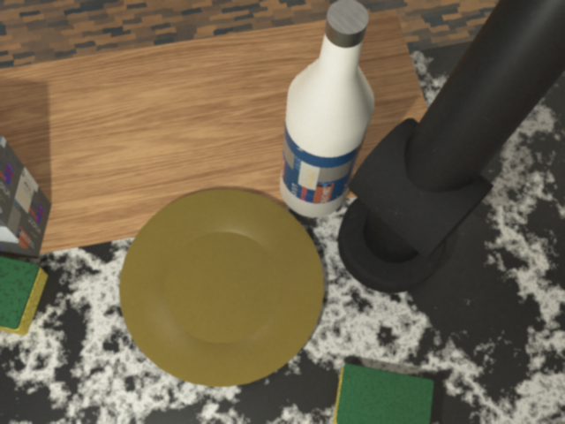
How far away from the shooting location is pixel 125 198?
2.500ft

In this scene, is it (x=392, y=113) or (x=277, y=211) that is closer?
(x=277, y=211)

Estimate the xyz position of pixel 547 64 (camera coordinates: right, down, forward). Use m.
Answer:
(0.177, -0.098, 0.463)

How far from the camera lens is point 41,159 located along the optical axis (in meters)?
0.775

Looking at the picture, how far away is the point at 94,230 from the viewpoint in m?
0.747

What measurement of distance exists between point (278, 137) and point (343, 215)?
0.131 meters

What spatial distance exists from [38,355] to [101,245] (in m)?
0.128

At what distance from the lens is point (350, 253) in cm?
71.2

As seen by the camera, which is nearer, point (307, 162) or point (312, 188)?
point (307, 162)

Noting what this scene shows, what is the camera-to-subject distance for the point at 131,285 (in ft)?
2.338

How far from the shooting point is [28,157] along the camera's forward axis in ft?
2.543

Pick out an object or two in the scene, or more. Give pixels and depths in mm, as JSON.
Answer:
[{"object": "bottle", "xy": [327, 117], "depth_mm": 575}]

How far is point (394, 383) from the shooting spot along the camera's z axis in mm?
669

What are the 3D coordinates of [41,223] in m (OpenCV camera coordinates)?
(-0.253, 0.012, 0.731)

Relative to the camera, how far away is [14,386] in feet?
2.246

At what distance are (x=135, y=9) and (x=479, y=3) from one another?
0.837 meters

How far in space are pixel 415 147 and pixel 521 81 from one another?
10.9 centimetres

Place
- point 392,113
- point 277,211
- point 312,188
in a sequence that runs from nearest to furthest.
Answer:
point 312,188
point 277,211
point 392,113
